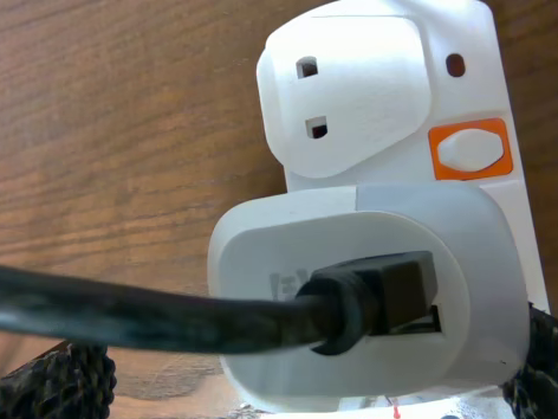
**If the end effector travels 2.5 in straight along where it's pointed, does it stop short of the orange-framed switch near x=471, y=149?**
Nope

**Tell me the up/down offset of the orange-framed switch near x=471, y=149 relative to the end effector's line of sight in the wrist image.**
Up: 1.7 in

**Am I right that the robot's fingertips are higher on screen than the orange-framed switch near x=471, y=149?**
Nope

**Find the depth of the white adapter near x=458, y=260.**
2.8 in

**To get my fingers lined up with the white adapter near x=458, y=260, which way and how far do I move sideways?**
Right: 1.3 in

